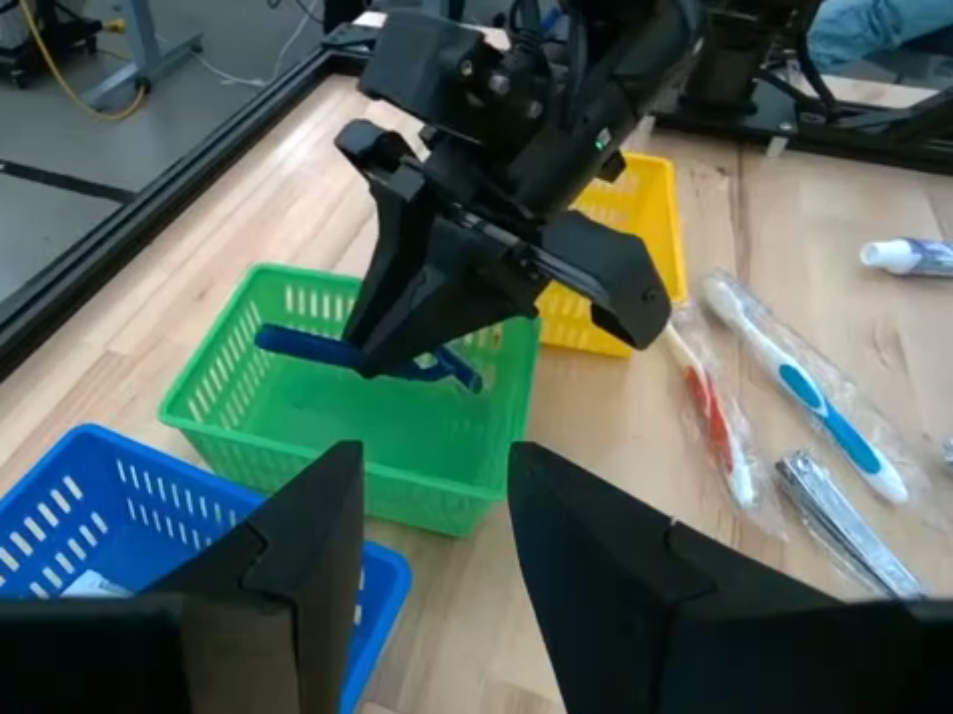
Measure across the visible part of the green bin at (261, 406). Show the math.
True size ≈ 15.1 cm
Edges: (193, 357), (521, 434)
Size in pixels = sqrt((521 - 193)^2 + (434 - 357)^2) = 337 px
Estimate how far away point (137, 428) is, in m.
0.341
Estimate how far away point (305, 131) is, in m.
0.569
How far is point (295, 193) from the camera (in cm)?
50.0
